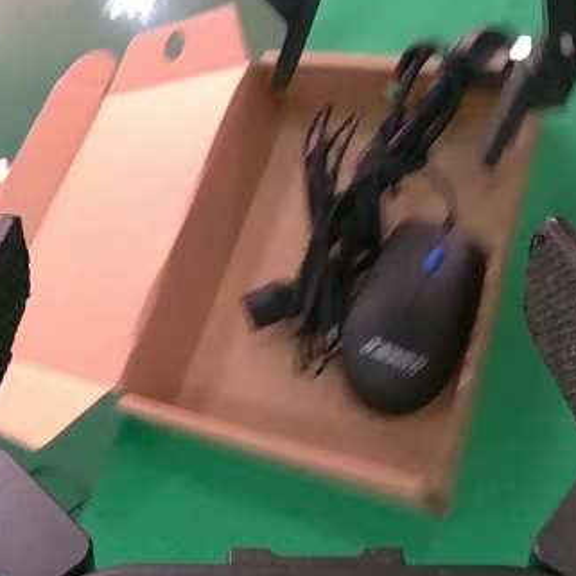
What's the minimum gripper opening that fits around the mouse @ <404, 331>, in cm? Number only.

6.0

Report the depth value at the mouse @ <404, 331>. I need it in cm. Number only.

38.9

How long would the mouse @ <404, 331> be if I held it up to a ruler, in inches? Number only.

4.0

